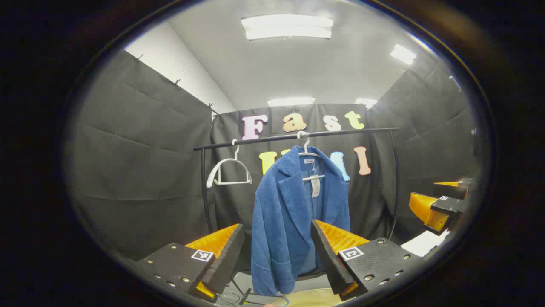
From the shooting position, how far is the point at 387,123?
39.80 inches

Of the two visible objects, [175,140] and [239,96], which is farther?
[239,96]

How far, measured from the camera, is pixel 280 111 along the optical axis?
1470 mm

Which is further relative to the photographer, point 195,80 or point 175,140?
point 195,80

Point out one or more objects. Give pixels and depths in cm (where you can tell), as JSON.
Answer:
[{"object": "black rail", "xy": [298, 136], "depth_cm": 52.8}, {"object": "bare white hanger", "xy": [228, 170]}]

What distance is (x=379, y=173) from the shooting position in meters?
0.870

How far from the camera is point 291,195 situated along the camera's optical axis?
39.3cm

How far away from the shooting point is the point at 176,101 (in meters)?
0.986

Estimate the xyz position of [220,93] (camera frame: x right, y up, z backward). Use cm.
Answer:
(-108.4, 143.5, -242.0)

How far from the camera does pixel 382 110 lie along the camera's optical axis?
1108 millimetres

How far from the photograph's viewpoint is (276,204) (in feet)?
1.222

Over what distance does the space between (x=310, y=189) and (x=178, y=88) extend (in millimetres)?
1561

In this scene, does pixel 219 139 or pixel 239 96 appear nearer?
pixel 219 139

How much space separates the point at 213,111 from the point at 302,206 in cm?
174.9

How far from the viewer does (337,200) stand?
1.515 ft

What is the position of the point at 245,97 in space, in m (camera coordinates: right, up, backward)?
(-0.657, 1.569, -2.991)

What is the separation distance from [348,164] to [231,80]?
9.018 ft

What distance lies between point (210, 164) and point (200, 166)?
121mm
